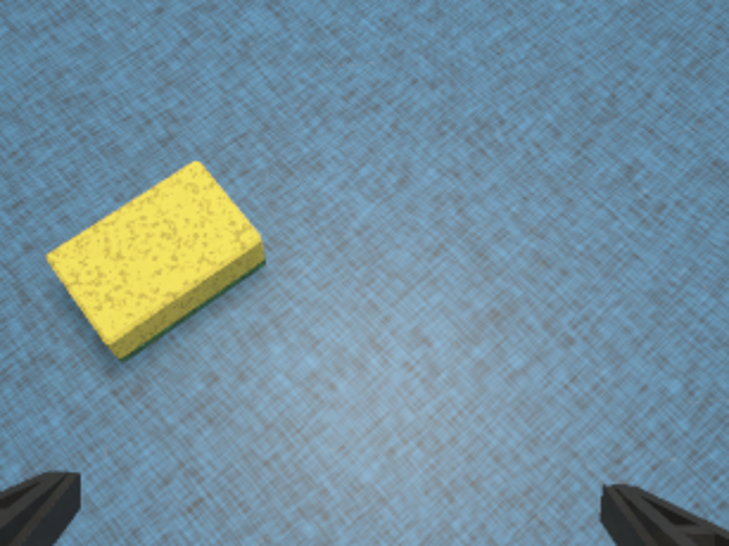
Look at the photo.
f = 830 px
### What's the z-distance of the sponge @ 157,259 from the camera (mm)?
Around 398 mm.

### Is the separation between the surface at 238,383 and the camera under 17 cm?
No

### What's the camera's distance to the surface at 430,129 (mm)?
Looks like 469 mm.

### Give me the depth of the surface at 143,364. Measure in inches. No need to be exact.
Looks like 16 in.

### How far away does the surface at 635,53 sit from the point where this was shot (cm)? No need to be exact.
Depth: 49 cm.

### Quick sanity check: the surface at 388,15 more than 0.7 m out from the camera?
No

